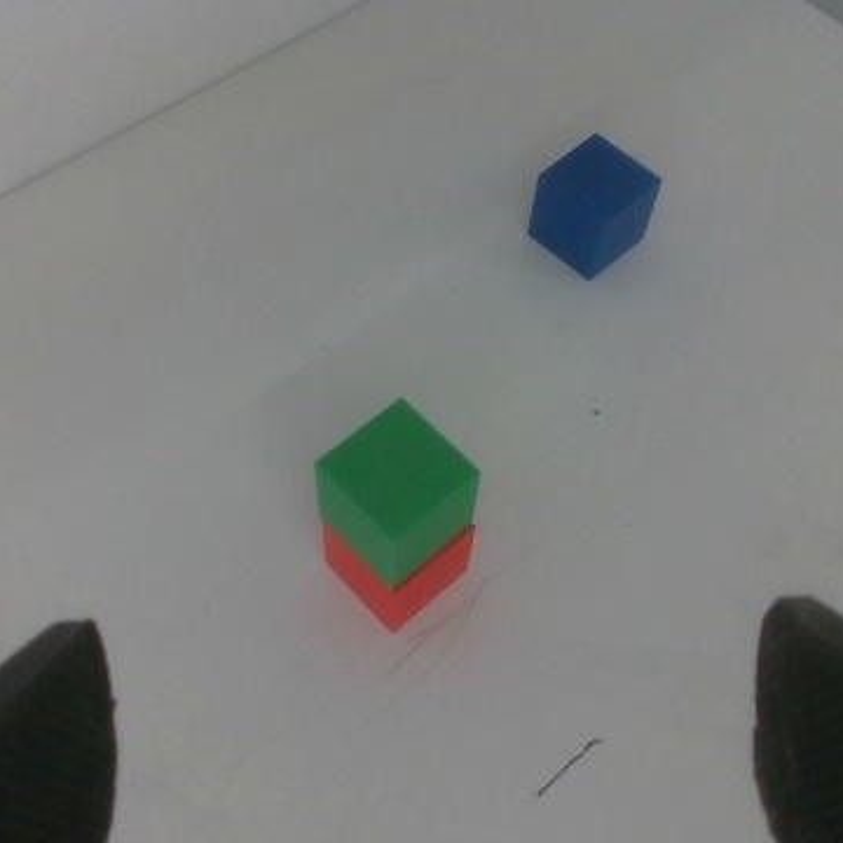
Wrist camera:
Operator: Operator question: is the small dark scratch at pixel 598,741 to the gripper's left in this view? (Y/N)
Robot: N
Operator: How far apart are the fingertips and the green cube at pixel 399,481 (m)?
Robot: Around 0.315 meters to the green cube at pixel 399,481.
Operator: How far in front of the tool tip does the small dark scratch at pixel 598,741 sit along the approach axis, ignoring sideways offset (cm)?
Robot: Roughly 30.0 centimeters.
